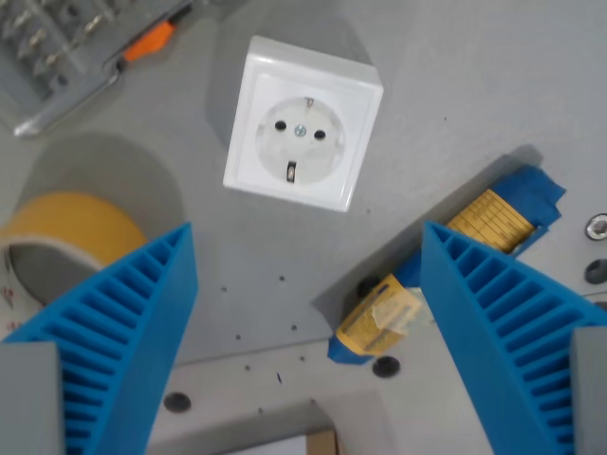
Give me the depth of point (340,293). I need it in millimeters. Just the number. 348
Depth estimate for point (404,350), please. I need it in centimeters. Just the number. 36.8
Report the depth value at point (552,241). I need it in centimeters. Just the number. 33.5
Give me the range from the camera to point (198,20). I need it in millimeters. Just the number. 277
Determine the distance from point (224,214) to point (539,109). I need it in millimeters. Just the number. 177
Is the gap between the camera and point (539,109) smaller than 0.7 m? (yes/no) yes
